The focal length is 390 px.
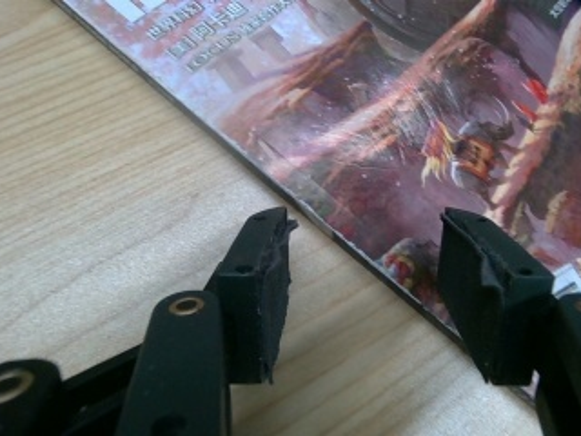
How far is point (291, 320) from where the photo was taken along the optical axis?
10.5 centimetres

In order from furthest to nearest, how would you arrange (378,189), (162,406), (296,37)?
(296,37)
(378,189)
(162,406)

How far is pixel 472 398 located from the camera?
3.92 inches

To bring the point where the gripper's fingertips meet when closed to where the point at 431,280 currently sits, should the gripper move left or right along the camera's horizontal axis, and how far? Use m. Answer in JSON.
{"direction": "right", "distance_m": 0.019}

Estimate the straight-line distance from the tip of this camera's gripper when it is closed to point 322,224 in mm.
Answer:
13

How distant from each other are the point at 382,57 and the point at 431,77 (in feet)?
0.063

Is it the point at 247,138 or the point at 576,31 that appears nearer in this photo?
the point at 247,138

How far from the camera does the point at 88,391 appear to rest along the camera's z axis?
0.063 m

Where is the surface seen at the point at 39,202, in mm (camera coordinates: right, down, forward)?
(-68, -4, 113)

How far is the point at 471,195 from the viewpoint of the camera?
12.1cm

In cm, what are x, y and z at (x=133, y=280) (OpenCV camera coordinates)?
(-4.1, 1.6, 10.7)

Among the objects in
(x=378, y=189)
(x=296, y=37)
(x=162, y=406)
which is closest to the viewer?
(x=162, y=406)

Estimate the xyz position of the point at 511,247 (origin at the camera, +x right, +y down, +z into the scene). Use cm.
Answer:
(4.4, 0.6, 7.4)

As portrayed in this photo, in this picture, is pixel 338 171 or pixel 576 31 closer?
pixel 338 171

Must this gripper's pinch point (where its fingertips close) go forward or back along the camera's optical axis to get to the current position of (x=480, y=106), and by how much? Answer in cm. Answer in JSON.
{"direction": "forward", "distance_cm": 2.3}

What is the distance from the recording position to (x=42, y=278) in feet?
0.346

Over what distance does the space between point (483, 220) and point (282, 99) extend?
0.075m

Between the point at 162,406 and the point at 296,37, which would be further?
the point at 296,37

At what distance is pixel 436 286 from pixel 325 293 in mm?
32

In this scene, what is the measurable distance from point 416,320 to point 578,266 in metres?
0.056

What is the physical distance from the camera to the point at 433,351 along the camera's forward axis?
4.08 inches

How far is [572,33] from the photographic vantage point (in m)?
0.148

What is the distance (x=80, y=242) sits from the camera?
110 millimetres

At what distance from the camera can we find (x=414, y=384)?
100 mm

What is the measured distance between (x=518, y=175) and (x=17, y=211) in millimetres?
150

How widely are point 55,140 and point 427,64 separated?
125mm

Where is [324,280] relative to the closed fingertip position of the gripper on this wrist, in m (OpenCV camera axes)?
(-0.011, 0.011, -0.001)
